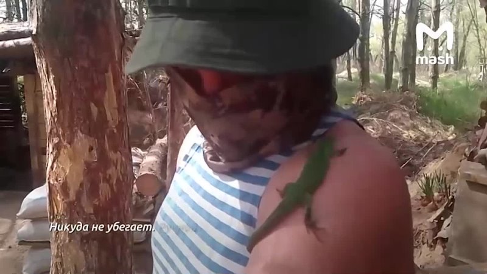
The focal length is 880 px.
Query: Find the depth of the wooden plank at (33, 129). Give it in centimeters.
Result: 470.4 centimeters.
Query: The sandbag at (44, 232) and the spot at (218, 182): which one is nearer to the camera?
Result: Closer: the spot at (218, 182)
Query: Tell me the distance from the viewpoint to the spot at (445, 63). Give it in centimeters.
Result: Somewhere near 293.1 centimeters.
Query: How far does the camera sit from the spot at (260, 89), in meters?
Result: Around 1.806 meters.
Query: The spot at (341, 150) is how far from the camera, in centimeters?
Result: Looks like 178.7 centimeters.
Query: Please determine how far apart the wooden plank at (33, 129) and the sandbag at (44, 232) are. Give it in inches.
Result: Somewhere around 39.5 inches.
